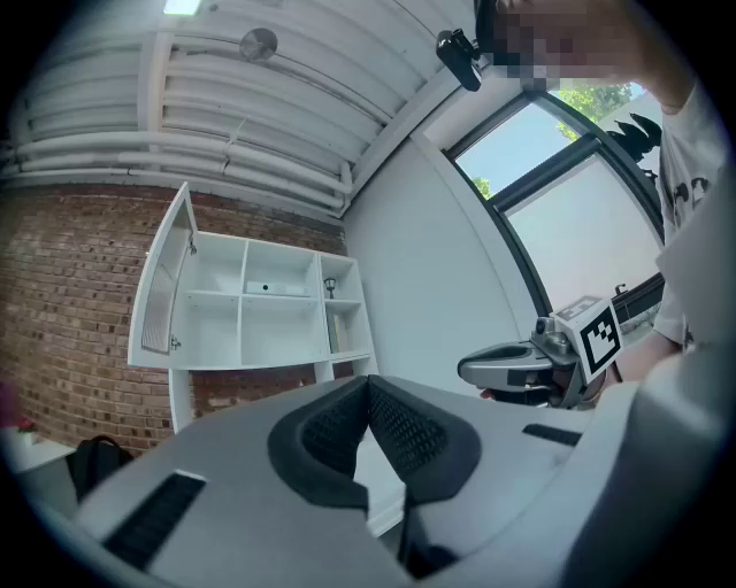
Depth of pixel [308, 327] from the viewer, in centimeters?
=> 108.9 centimeters
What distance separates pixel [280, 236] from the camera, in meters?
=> 1.319 meters
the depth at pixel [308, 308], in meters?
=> 1.037 meters
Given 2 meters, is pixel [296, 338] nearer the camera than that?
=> yes
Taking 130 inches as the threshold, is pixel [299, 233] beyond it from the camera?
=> no
